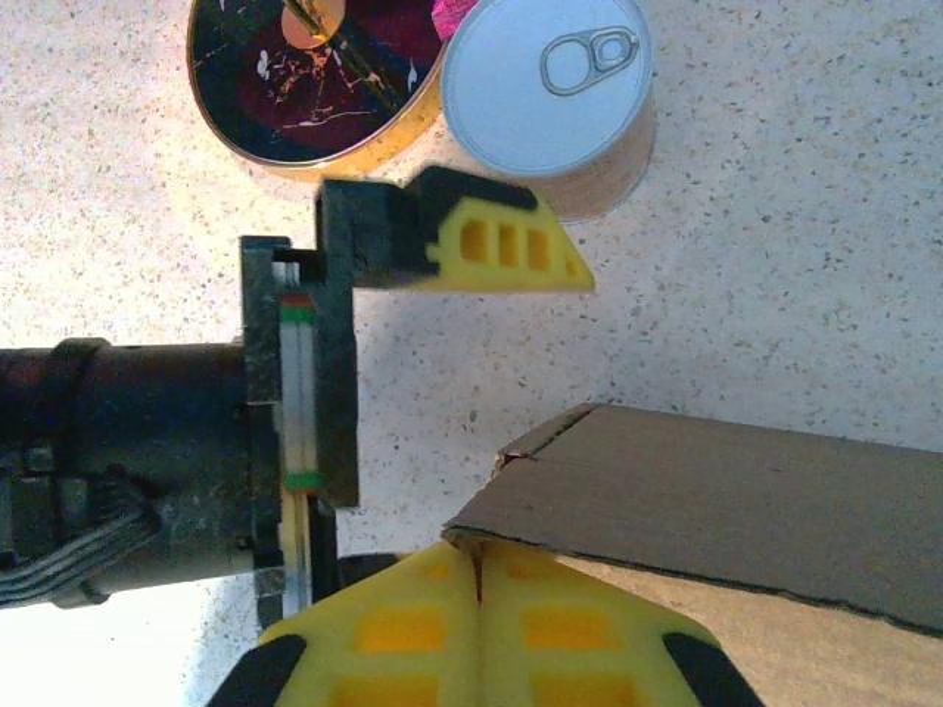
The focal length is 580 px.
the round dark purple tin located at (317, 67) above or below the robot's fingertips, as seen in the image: above
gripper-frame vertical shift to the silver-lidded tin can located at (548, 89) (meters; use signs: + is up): +0.068
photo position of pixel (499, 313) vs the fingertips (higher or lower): higher
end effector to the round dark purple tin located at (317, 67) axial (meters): 0.243
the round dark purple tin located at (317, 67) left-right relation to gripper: left
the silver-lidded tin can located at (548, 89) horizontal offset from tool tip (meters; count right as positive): +0.024
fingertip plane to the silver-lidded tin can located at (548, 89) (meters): 0.152
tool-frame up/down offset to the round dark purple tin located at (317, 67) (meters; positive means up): +0.077
